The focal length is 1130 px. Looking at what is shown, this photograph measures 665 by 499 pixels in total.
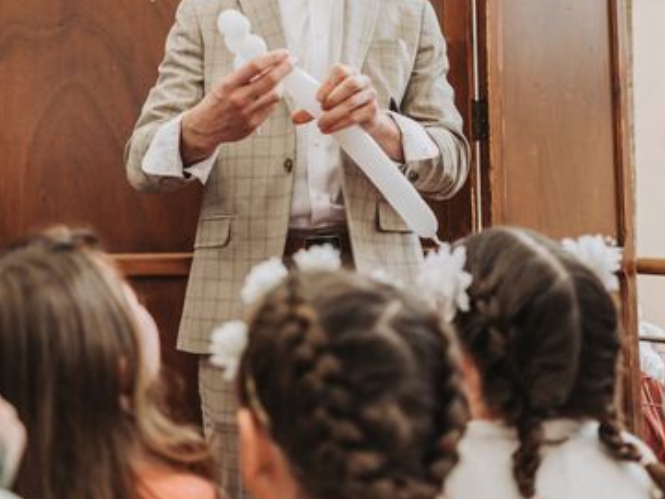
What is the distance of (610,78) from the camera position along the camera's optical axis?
2669 millimetres

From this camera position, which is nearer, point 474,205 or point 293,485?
point 293,485

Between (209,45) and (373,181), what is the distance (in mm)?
434

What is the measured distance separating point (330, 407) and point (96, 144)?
177 cm

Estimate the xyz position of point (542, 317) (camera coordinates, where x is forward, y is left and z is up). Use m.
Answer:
(1.23, -0.23, -0.07)

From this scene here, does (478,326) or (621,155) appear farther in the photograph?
(621,155)

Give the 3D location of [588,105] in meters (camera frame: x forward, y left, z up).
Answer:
(2.60, -0.59, 0.33)

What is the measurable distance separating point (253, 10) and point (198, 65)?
14cm

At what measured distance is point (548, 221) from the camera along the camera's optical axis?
2451 mm

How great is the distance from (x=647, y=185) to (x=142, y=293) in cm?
216

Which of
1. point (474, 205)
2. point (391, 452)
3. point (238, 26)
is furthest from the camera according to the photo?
point (474, 205)

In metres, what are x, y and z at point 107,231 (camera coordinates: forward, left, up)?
(2.54, 0.51, 0.04)

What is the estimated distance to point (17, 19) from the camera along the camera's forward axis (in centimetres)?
252

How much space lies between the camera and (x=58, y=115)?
2522 millimetres

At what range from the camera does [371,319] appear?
92 centimetres

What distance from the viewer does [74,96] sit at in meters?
2.53

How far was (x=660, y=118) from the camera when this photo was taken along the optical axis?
155 inches

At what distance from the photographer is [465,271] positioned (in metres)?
1.32

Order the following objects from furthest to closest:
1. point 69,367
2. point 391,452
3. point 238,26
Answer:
point 238,26
point 69,367
point 391,452

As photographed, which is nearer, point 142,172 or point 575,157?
point 142,172

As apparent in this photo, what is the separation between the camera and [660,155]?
3.96m

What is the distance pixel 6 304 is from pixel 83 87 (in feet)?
4.92

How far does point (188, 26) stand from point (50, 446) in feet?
3.65
